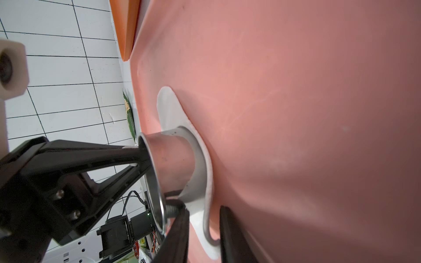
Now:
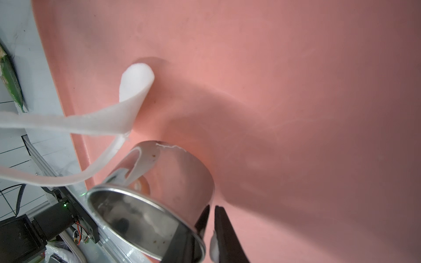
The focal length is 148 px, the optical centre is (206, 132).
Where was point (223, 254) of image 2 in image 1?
on the gripper
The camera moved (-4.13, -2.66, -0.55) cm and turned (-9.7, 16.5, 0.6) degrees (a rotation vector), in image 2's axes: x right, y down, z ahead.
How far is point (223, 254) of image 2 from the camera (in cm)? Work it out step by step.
In image 1: it moves with the camera, so can't triangulate
Depth ≈ 6.2 cm
